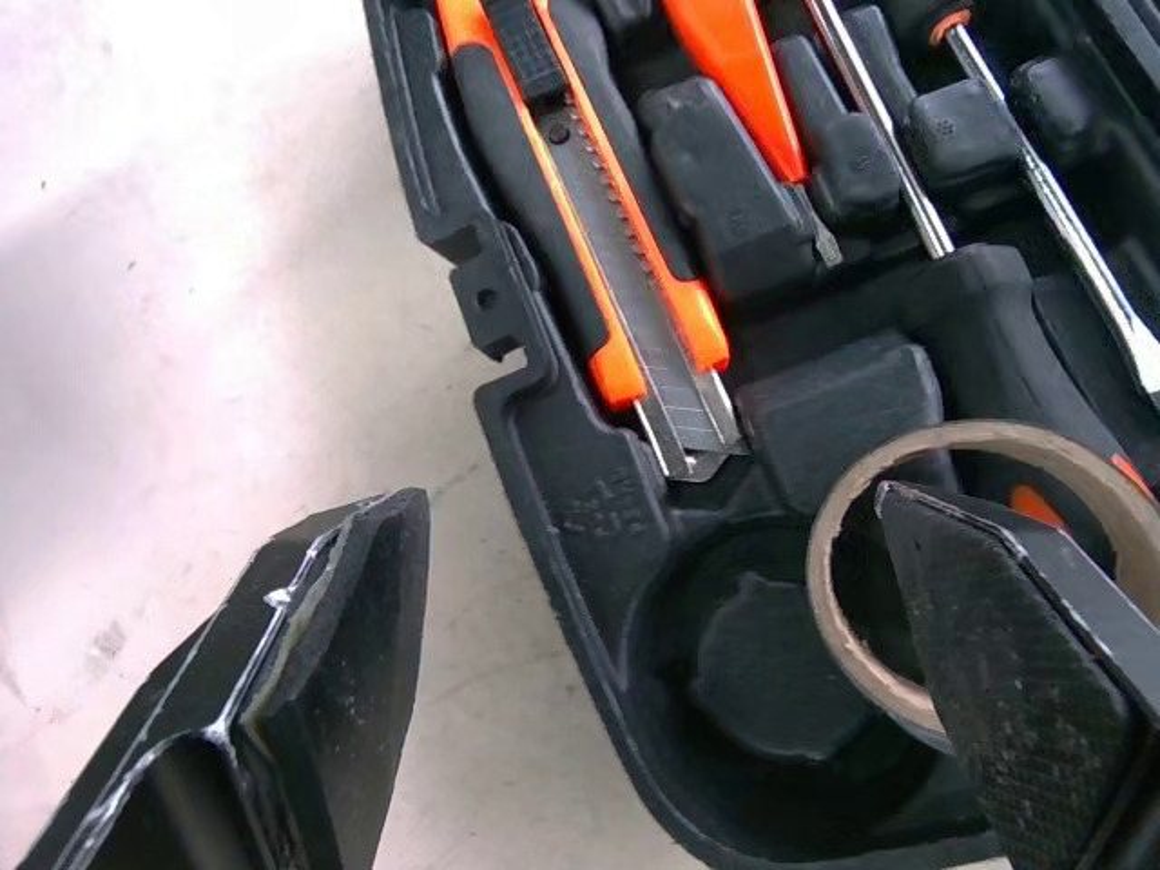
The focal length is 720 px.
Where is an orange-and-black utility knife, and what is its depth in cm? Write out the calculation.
Pixel: (553, 127)
Endpoints: (536, 253), (662, 202)
Apparent size = sqrt((662 - 536)**2 + (253 - 202)**2) = 136 px
Real size ~ 3.0 cm
Distance = focal length * real size / apparent size = 720 * 3.0 / 136 = 15.9 cm
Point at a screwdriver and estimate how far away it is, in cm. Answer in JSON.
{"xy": [722, 31], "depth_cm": 15.9}
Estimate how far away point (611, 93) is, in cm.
16.2
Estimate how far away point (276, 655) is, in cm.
6.1
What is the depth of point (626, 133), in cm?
15.8
